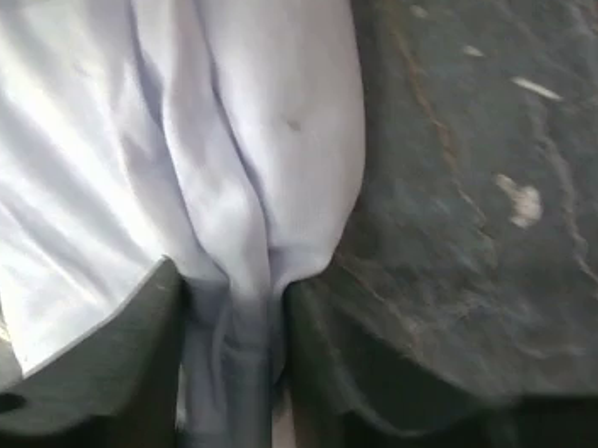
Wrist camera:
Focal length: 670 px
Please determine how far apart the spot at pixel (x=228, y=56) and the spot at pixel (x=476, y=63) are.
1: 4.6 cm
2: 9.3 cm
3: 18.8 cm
1
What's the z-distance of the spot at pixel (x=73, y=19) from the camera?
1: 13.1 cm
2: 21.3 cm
1
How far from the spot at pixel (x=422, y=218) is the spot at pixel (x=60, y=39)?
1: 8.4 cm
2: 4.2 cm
1
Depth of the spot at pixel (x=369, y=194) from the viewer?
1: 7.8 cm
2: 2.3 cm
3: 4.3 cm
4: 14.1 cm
4
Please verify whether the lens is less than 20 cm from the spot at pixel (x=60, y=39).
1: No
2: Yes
2
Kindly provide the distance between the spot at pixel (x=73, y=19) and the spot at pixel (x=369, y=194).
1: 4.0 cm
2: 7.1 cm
2
